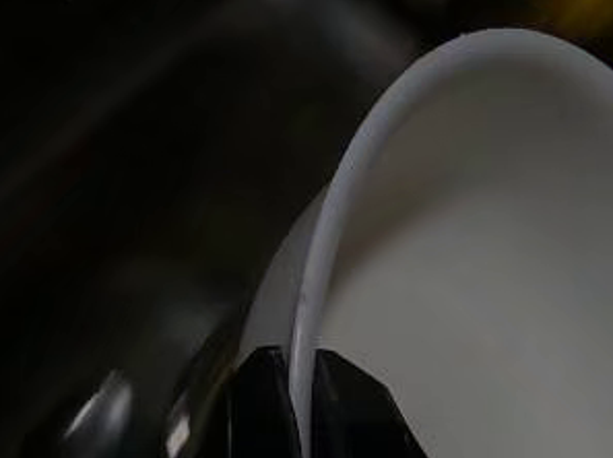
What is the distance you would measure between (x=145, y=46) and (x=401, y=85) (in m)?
0.19

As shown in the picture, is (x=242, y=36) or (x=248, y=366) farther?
(x=242, y=36)

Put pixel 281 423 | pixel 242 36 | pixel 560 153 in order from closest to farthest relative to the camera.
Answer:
pixel 281 423, pixel 560 153, pixel 242 36

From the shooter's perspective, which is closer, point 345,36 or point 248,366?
point 248,366

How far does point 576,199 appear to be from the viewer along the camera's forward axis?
172mm

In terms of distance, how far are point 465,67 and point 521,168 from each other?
0.04 meters

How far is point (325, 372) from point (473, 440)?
91 mm

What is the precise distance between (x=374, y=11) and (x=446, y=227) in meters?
0.26

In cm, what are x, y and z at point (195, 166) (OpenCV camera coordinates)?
(-5.3, -3.0, 39.4)

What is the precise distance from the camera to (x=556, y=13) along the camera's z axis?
0.44m

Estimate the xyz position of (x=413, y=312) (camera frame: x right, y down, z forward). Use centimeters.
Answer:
(2.0, 1.6, 16.5)

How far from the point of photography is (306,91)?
39.5 centimetres

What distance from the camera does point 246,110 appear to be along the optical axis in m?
0.38

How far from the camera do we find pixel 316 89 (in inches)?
15.64

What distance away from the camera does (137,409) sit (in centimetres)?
39.8

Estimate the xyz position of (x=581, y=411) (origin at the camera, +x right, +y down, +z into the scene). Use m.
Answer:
(0.058, 0.039, 0.185)

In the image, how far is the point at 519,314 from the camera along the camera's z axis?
0.18m

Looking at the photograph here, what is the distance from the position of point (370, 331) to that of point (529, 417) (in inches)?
1.91

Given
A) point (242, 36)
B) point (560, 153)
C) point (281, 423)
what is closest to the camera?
point (281, 423)

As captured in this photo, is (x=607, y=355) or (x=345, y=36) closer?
(x=607, y=355)

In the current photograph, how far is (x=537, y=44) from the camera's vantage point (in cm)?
13.4

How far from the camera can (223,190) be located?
1.360 feet
